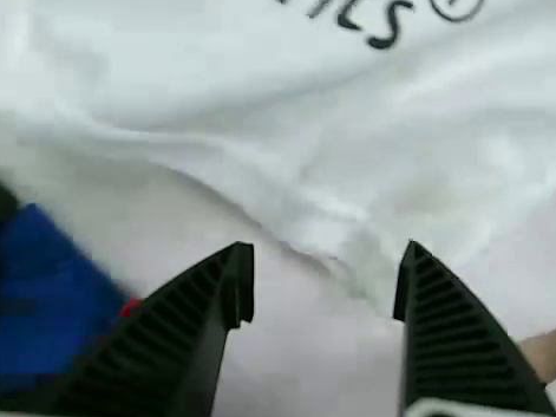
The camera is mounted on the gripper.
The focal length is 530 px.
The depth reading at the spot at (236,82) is 6.1 in.
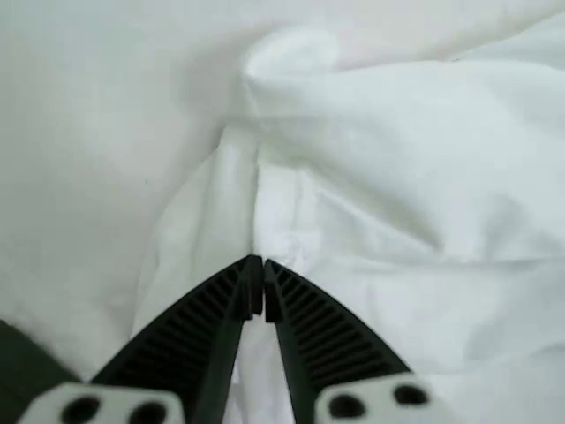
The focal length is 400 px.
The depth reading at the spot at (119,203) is 6.7 in.
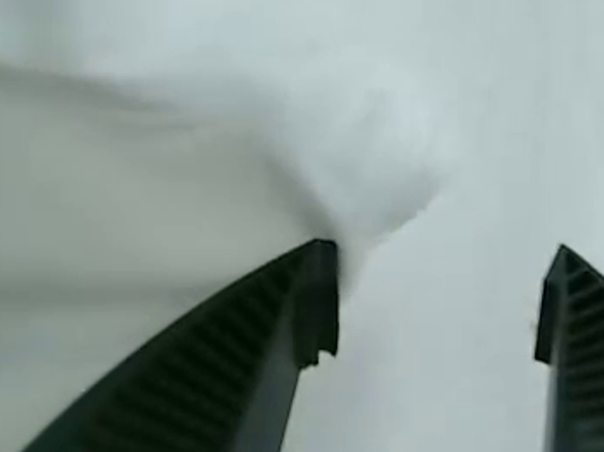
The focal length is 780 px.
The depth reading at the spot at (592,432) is 3.2 in.
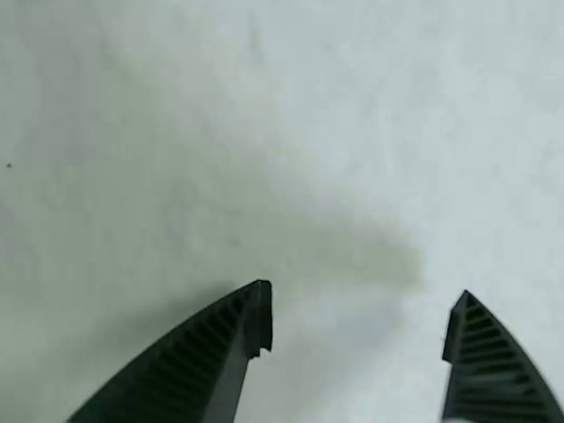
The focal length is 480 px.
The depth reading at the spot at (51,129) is 5.1 in.
